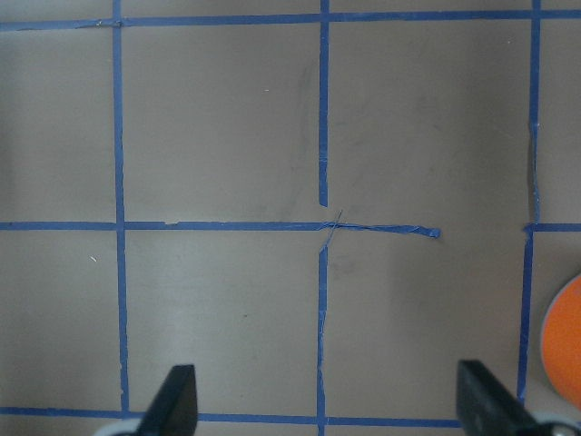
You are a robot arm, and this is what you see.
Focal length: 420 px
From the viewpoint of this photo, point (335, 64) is 48 cm away.
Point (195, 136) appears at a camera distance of 50 cm.
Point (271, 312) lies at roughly 51 cm from the camera.
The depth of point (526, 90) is 47 cm.
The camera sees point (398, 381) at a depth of 51 cm.
